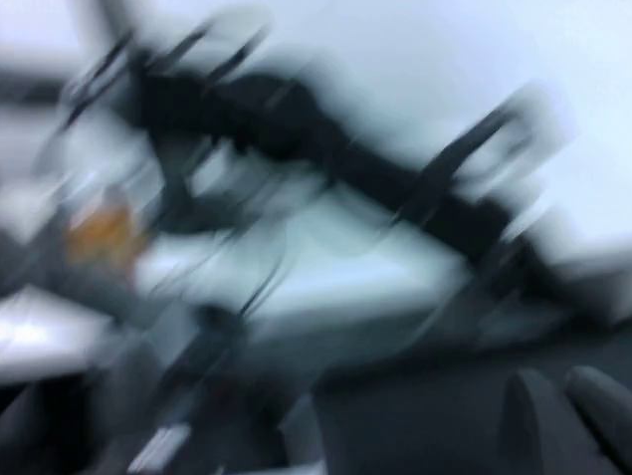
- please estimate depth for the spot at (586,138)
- About 821 millimetres.
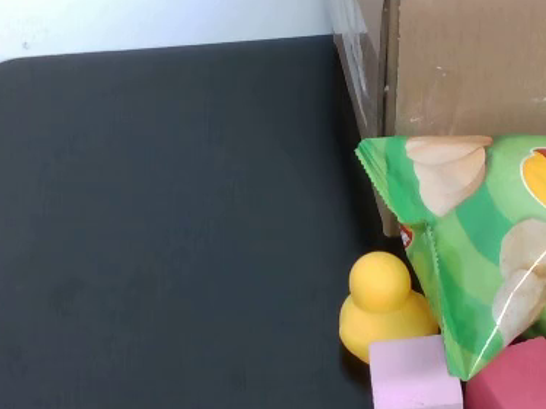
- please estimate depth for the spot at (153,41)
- About 648 millimetres.
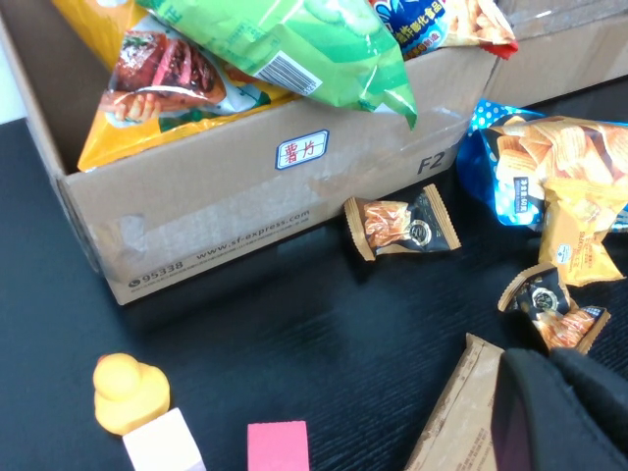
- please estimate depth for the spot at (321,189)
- About 455 millimetres.
